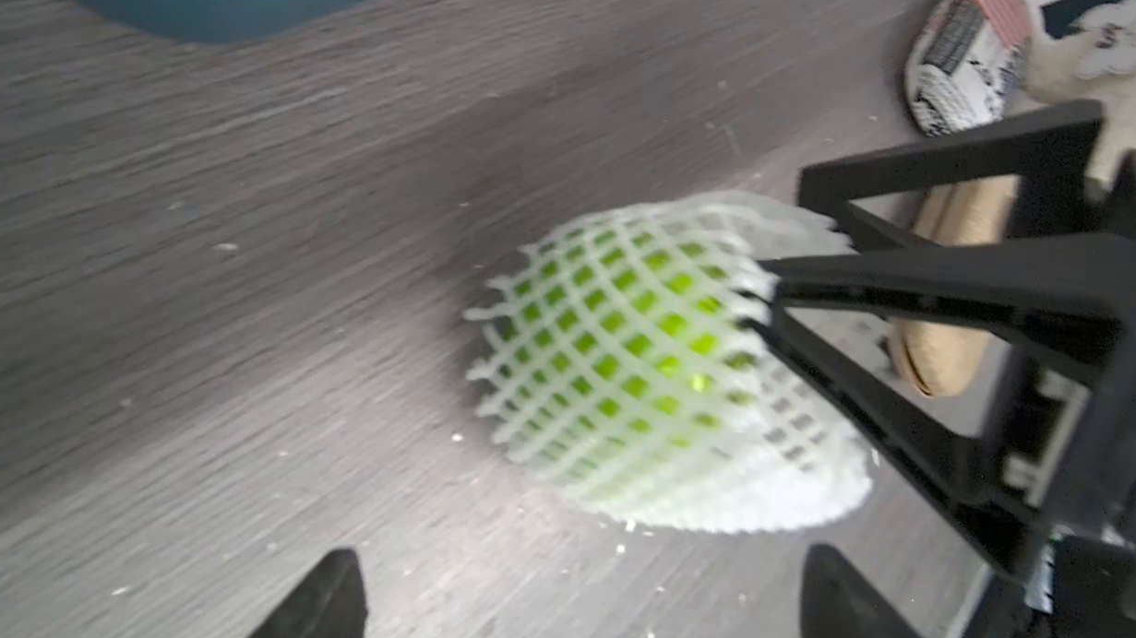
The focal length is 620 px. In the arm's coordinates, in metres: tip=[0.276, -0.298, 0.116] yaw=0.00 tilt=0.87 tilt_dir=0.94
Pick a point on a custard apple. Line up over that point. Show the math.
Custard apple: at (625, 345)
Going straight down, the gripper lands at: (371, 487)
Offset right in the picture ≈ 0.042 m
Offset up in the picture ≈ 0.036 m
Picture right, in the arm's axes = (cos(yaw), sin(yaw)) = (cos(0.00), sin(0.00)) = (1.000, 0.000)
Picture up, in the arm's axes = (-sin(yaw), cos(yaw)) = (0.000, 1.000)
Move = offset right × picture right + offset up × picture up = 0.042 × (1.000, 0.000) + 0.036 × (0.000, 1.000) = (0.042, 0.036) m
New position = tip + move = (0.276, -0.298) + (0.042, 0.036) = (0.318, -0.262) m
Length of the move = √(0.042² + 0.036²) = 0.055 m
Lined up to begin with (within 0.02 m)? 0.055 ≥ 0.02, so no
